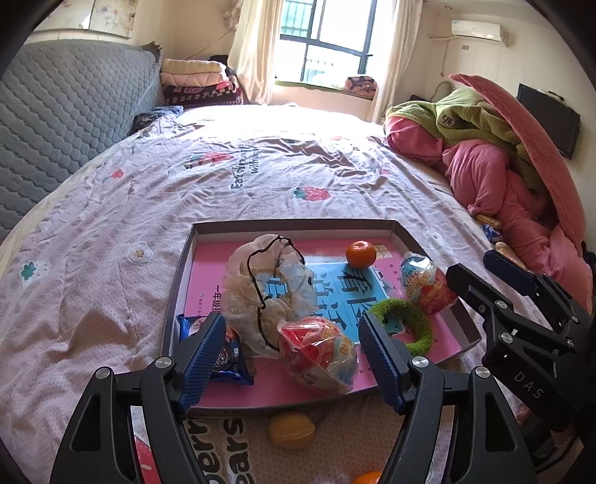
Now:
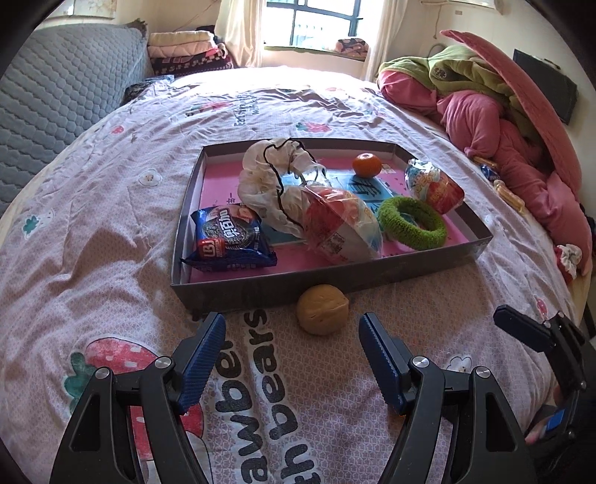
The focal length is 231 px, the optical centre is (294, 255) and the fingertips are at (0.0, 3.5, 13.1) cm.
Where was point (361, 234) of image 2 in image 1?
[333, 374]
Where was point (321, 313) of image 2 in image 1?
[288, 439]
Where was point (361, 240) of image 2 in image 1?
[332, 379]
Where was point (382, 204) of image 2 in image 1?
[371, 306]
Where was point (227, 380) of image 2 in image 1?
[208, 474]
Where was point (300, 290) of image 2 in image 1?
[273, 411]
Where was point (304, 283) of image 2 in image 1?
[276, 409]
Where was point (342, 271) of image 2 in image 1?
[311, 404]
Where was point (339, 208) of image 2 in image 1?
[312, 353]
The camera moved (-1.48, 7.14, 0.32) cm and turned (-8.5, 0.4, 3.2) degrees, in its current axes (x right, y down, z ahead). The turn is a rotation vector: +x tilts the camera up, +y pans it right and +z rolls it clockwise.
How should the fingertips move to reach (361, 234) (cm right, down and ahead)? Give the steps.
In image 1: (333, 374)
Lens distortion: too large to triangulate
Depth by eye ~ 14.7 cm
Right of the camera ~ 4.4 cm
Down from the camera ~ -1.4 cm
From the fingertips = (right, down, depth) - fingertips = (4.4, -1.4, 14.7) - (0.0, 3.5, 13.1) = (4.4, -4.9, 1.6) cm
Would closing now pinch that exact spot? no
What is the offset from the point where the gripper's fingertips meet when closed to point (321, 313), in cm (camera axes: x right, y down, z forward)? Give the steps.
In image 1: (288, 439)
Lens distortion: too large to triangulate
Depth by eye ~ 13.3 cm
Right of the camera = (x - centre x) * depth / focal length = (321 - 294) * 13.3 / 231 = 1.6 cm
Down from the camera = (y - centre y) * depth / focal length = (313 - 255) * 13.3 / 231 = 3.3 cm
From the fingertips = (right, down, depth) - fingertips = (1.6, 3.3, 13.3) - (0.0, 3.5, 13.1) = (1.6, -0.2, 0.2) cm
Would closing now pinch that exact spot? yes
